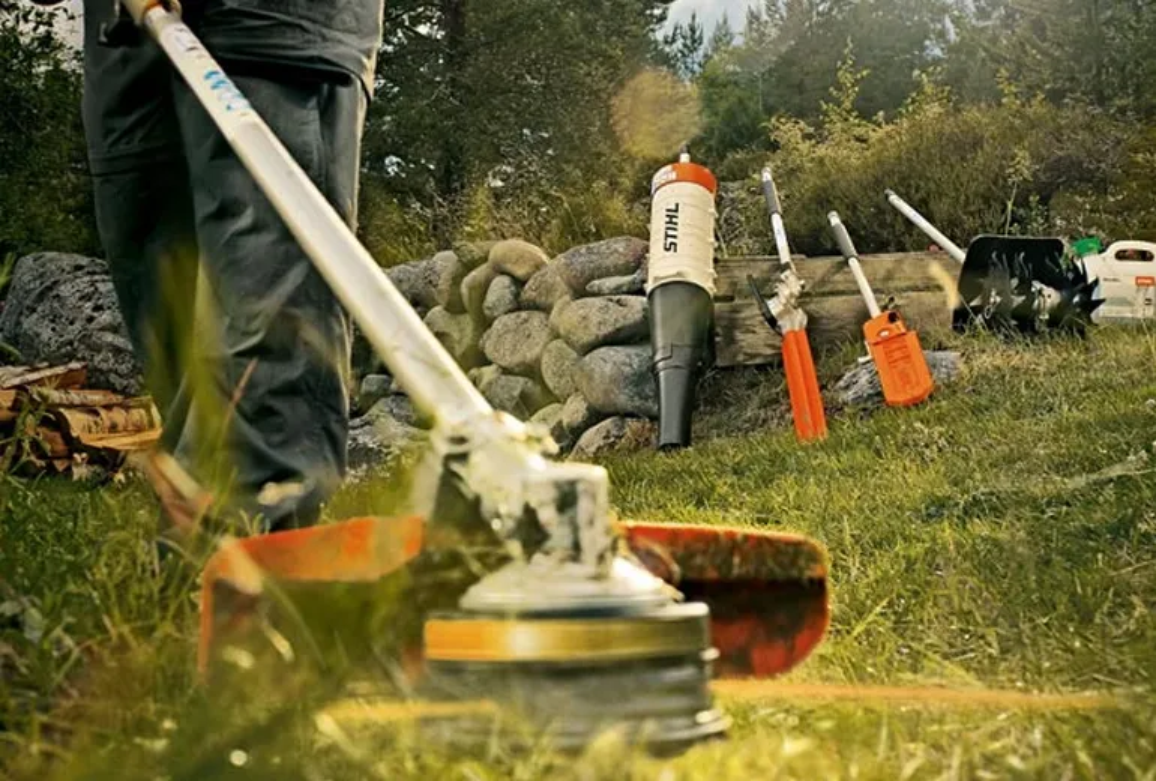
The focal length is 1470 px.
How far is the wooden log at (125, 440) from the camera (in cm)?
591.4
